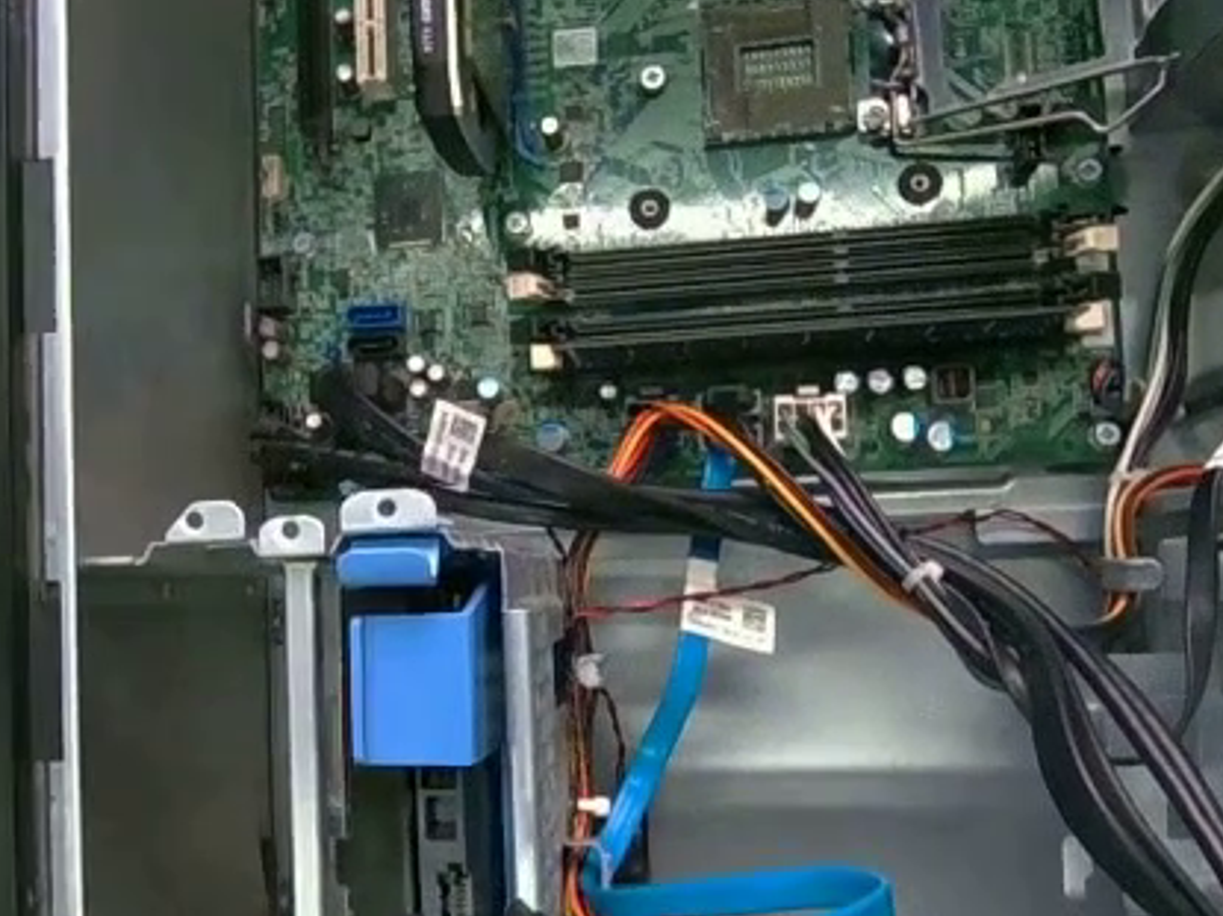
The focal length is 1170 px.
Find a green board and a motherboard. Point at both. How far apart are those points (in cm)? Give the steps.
Green board: pixel (363, 219), depth ≈ 35.8 cm
Motherboard: pixel (729, 107), depth ≈ 33.7 cm
Difference across the image ≈ 11.1 cm
Depth difference = 35.8 − 33.7 = 2.1 cm
Distance = √(difference across the image² + depth difference²) = √(11.1² + 2.1²) = 11.3 cm
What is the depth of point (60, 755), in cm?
20.6
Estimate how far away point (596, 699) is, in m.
0.28
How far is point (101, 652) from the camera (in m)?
0.26
